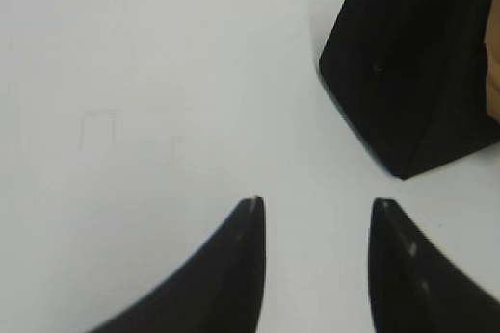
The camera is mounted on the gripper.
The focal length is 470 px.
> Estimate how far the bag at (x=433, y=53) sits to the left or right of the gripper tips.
8.1 cm right
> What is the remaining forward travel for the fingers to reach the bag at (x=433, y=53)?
~22.0 cm
